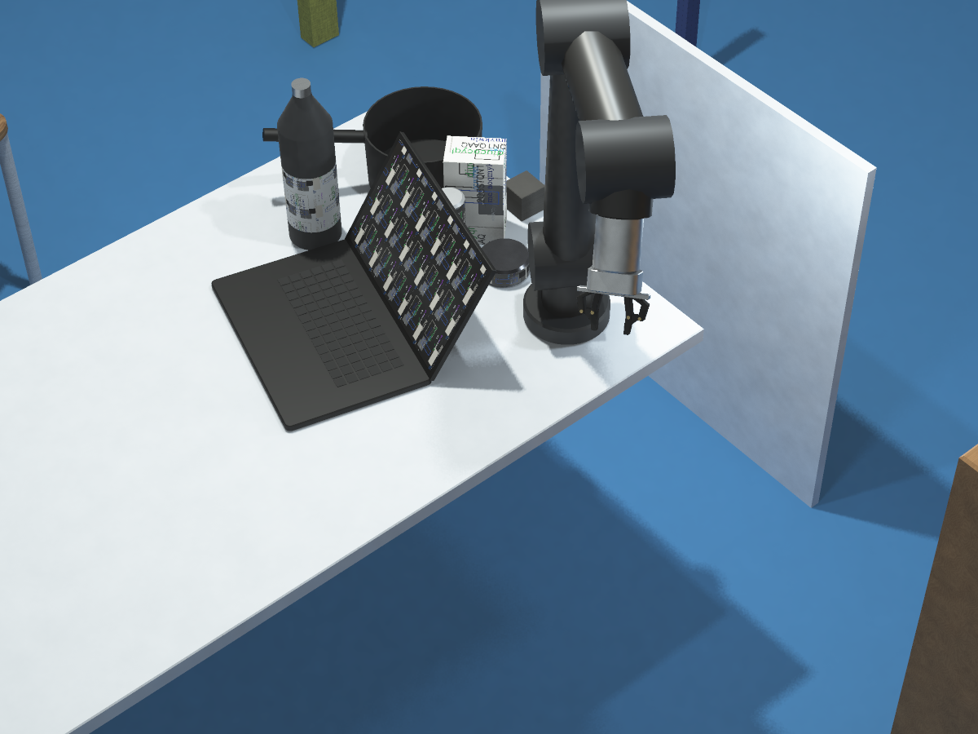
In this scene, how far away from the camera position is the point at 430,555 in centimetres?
369.3

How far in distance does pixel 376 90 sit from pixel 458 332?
1.799 meters

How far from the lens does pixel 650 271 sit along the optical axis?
3.810 metres

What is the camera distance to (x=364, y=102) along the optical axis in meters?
4.628

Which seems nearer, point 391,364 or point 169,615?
point 169,615

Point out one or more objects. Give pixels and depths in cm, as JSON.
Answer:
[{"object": "laptop", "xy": [362, 300], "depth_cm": 314.5}, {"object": "block", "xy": [525, 196], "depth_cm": 325.6}]

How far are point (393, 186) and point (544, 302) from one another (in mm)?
310

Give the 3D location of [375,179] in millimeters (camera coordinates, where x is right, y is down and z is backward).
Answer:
(-191, -315, -3304)

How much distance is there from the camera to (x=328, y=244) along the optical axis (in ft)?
10.645

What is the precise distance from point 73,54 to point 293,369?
2013 millimetres

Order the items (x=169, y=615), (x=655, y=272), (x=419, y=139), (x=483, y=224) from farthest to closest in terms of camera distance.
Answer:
(x=655, y=272)
(x=419, y=139)
(x=483, y=224)
(x=169, y=615)

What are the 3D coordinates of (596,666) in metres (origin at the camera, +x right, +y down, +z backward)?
(0.191, 0.535, -3.516)

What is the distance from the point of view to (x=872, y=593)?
362.3 centimetres

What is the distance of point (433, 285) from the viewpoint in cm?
303.6

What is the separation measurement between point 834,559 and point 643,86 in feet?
3.112

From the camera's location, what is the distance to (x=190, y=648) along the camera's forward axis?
2695 mm

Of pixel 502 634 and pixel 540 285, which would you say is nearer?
pixel 540 285

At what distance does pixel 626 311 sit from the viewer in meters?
2.554
